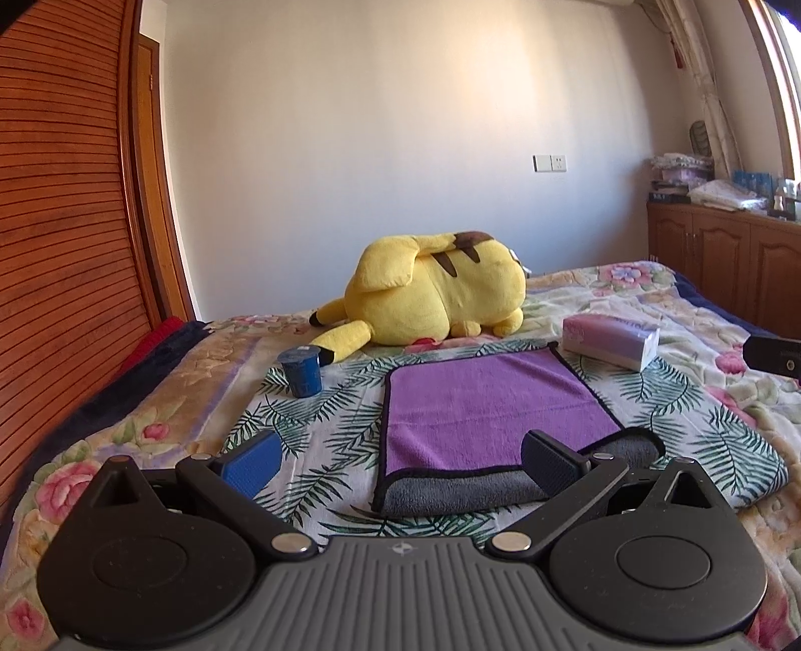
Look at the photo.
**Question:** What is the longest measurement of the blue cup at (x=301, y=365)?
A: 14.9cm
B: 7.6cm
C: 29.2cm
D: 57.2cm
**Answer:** B

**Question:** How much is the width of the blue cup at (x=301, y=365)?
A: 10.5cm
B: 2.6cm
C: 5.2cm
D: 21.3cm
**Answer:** C

